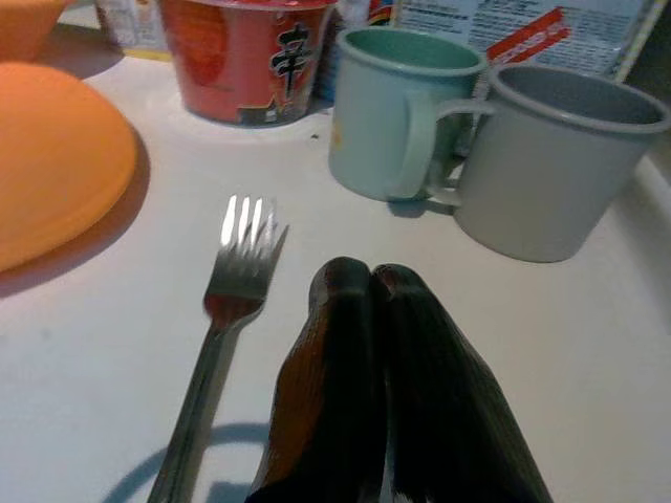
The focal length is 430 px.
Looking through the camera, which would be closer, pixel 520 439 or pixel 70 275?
pixel 520 439

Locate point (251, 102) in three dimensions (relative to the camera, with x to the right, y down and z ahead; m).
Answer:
(-0.060, -0.103, 0.305)

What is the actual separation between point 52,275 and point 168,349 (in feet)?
0.22

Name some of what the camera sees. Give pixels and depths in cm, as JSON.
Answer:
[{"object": "red noodle cup", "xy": [249, 55], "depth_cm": 28.2}]

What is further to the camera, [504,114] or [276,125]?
[276,125]

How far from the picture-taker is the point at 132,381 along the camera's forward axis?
0.491ft

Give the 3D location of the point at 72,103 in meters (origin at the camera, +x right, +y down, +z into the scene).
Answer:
(-0.173, -0.094, 0.280)

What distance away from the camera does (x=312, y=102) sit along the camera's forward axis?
1.202ft

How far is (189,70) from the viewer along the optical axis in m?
0.30

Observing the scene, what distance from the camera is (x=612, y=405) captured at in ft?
0.54

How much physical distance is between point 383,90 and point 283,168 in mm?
89

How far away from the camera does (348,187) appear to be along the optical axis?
26.7 centimetres

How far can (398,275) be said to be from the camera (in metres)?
0.09

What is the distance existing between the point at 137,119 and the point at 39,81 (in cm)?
6.6

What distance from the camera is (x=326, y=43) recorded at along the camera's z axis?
337 mm

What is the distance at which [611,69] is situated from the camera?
25.1 centimetres

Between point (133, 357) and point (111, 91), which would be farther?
point (111, 91)
